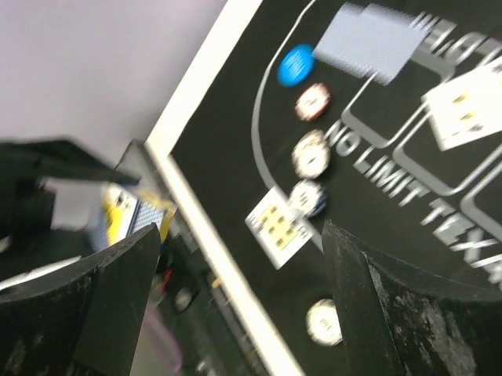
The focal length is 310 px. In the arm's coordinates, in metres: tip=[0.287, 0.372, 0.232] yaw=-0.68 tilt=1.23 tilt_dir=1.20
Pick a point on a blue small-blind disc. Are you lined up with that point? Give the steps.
Blue small-blind disc: pixel (296, 66)
Where the gripper would land if it went straight down: (385, 247)
Gap right in the picture ≈ -0.084 m
Gap up in the picture ≈ 0.241 m
Picture right, in the arm's axes = (cos(yaw), sin(yaw)) = (cos(-0.68), sin(-0.68)) = (0.778, -0.629)
Picture up, in the arm's axes = (-sin(yaw), cos(yaw)) = (0.629, 0.778)
Move = gap right × picture right + gap up × picture up = -0.084 × (0.778, -0.629) + 0.241 × (0.629, 0.778) = (0.086, 0.240) m
Target = tip + move = (0.287, 0.372) + (0.086, 0.240) = (0.373, 0.612) m
Length of the move = √(0.086² + 0.240²) = 0.255 m
Lined up (within 0.02 m)? 0.255 ≥ 0.02, so no
